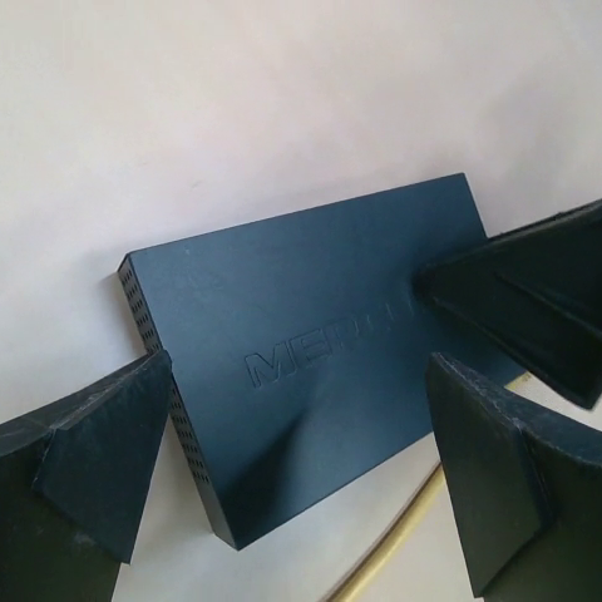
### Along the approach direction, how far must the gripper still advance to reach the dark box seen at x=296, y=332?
0.6 in

